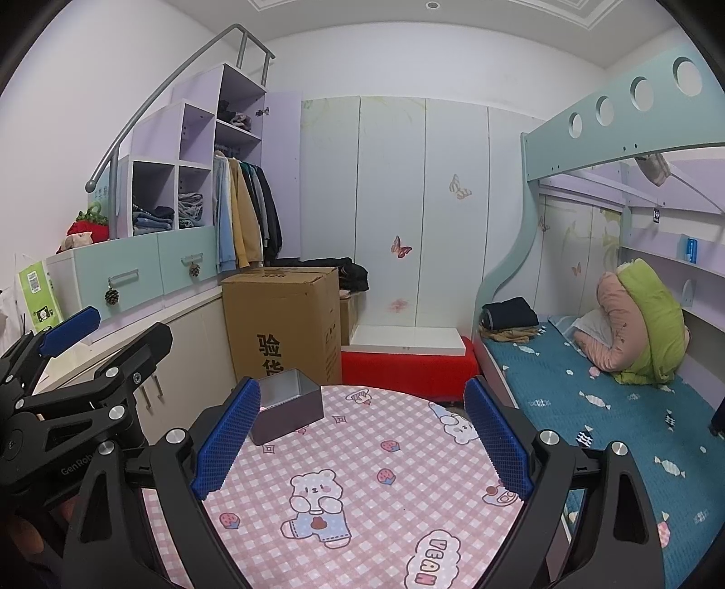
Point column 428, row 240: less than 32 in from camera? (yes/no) no
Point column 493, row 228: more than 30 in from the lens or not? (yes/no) yes
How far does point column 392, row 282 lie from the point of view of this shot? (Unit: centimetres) ~172.1 cm
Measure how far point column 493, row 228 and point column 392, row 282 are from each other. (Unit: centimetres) ~71.4 cm
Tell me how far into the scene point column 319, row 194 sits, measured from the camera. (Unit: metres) ~1.618 m
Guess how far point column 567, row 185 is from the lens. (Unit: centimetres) ~131.9 cm
